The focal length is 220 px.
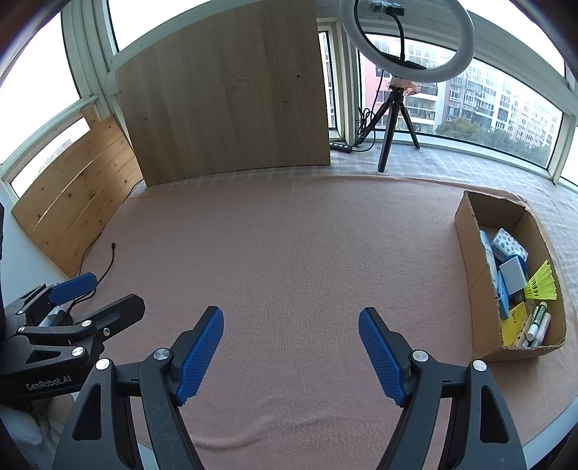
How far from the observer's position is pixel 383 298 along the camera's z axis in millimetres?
263

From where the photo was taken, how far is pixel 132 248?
422mm

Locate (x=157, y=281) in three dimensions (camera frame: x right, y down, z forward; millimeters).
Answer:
(-237, 54, 350)

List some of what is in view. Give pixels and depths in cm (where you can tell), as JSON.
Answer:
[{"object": "pink cloth", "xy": [289, 253], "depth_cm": 33.5}, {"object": "yellow shuttlecock", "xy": [542, 283]}, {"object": "ring light", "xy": [406, 40]}, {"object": "grey-white block", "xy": [513, 276]}, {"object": "wooden board", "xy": [231, 94], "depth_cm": 38.2}, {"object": "cardboard box", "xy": [469, 253], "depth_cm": 24.8}]

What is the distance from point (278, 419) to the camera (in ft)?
0.64

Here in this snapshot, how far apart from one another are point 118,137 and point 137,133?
0.479 ft

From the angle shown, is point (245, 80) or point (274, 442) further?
point (245, 80)

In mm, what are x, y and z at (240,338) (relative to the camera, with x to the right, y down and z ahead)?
(-63, 111, 264)

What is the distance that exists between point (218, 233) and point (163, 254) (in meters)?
0.12

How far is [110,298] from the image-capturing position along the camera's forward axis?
0.34 metres

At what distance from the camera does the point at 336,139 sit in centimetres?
53.4

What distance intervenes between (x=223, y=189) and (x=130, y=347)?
37.7 cm

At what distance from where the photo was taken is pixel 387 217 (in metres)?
0.34

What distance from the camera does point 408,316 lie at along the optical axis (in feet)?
0.79

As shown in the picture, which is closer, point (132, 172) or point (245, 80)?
point (245, 80)

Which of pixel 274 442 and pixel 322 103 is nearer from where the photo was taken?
pixel 274 442

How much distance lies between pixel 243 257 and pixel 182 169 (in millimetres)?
354

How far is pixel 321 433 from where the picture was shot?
17.6cm
